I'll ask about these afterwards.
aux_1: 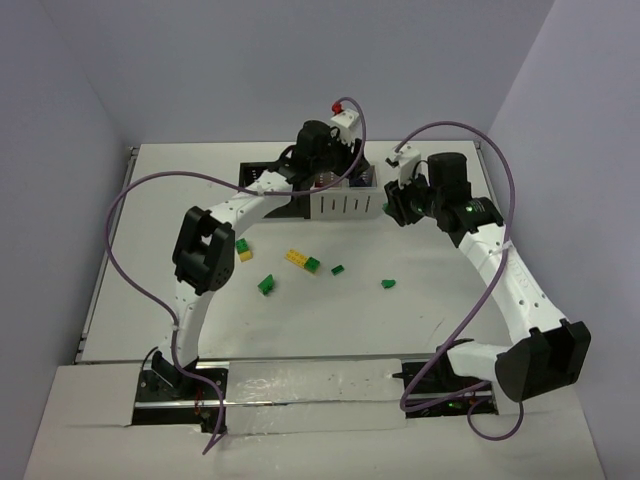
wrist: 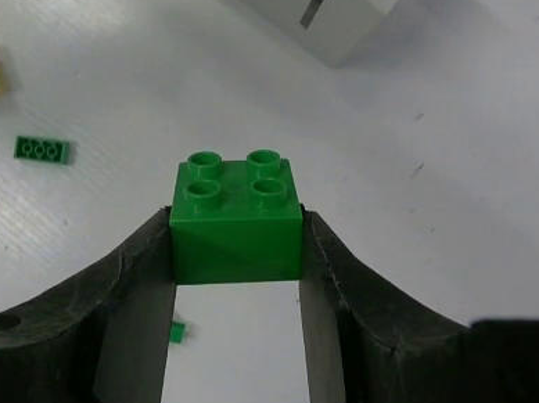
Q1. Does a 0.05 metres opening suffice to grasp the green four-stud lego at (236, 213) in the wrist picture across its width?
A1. Yes.

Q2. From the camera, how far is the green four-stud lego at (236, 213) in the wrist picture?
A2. 0.131 metres.

